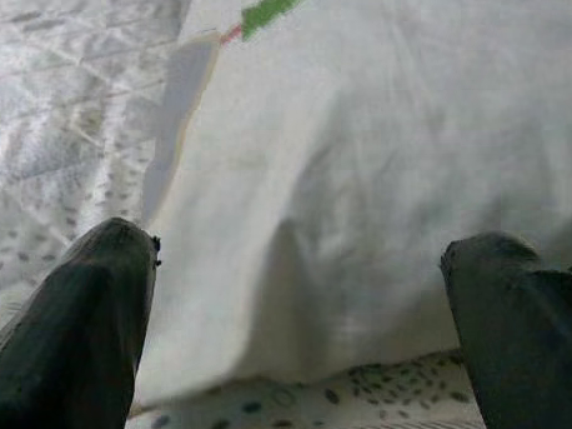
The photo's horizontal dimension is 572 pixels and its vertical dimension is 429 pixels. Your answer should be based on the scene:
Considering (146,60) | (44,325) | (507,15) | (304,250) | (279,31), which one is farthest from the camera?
(146,60)

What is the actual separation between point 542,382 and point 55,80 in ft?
1.931

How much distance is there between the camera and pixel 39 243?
33.3 cm

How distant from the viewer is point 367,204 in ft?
0.709

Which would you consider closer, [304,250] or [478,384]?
[478,384]

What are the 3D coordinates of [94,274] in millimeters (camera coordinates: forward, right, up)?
(72, -28, -9)

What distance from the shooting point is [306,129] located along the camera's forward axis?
0.749ft

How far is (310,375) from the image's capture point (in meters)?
0.236

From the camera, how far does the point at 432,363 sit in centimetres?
26.9

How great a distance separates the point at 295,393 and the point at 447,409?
0.075 m

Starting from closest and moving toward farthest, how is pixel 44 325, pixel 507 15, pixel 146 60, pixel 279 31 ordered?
1. pixel 44 325
2. pixel 507 15
3. pixel 279 31
4. pixel 146 60

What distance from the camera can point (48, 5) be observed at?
2.572 ft

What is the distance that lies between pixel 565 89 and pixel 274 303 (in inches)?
5.95

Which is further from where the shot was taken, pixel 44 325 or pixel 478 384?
pixel 478 384

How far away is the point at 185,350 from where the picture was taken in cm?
21.4

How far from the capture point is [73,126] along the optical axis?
18.57 inches

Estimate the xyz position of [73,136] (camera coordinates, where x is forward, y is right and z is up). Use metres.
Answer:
(0.456, -0.194, 0.071)

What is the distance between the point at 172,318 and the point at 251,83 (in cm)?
12.4

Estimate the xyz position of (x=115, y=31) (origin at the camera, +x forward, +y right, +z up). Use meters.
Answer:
(0.708, -0.239, 0.256)

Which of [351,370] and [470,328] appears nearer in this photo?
[470,328]

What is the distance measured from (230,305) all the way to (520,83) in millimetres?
155

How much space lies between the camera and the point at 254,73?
0.874 feet

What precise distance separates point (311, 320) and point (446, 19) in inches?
6.12
